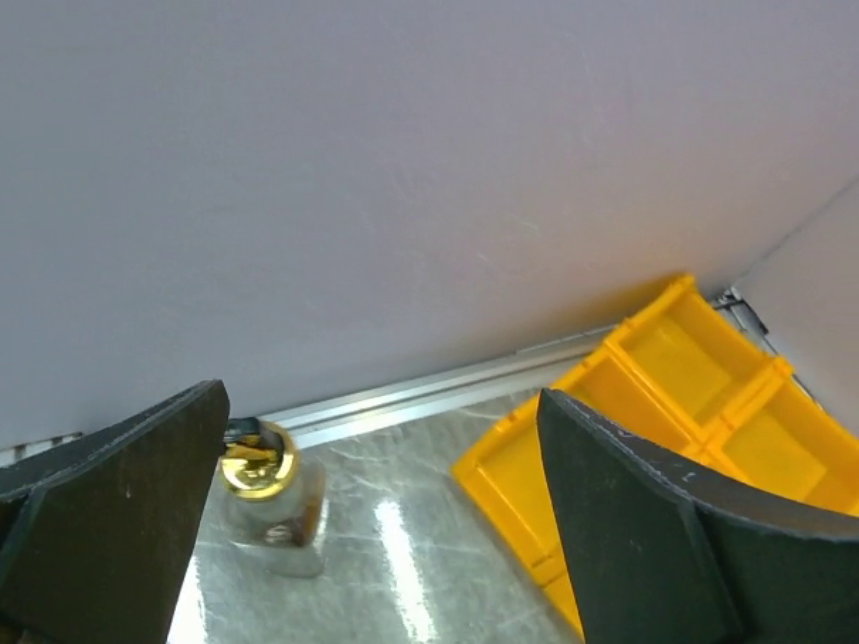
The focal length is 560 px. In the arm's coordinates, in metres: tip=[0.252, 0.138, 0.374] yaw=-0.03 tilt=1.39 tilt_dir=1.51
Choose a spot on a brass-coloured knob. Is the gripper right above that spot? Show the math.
Brass-coloured knob: at (260, 465)
Going straight down, the gripper lands at: (333, 562)
Error right in the picture: about -0.041 m
Error up in the picture: about 0.008 m
Picture right, in the arm's axes = (cos(yaw), sin(yaw)) = (cos(-0.03), sin(-0.03)) = (1.000, -0.030)
Picture up, in the arm's axes = (-sin(yaw), cos(yaw)) = (0.030, 1.000)
Move = error right * picture right + error up * picture up = -0.041 * (1.000, -0.030) + 0.008 * (0.030, 1.000) = (-0.041, 0.009) m
Target = tip + move = (0.252, 0.138) + (-0.041, 0.009) = (0.211, 0.147) m
Distance to move = sqrt((-0.041)^2 + 0.009^2) = 0.042 m
Lined up (within 0.02 m)? 0.042 >= 0.02, so no
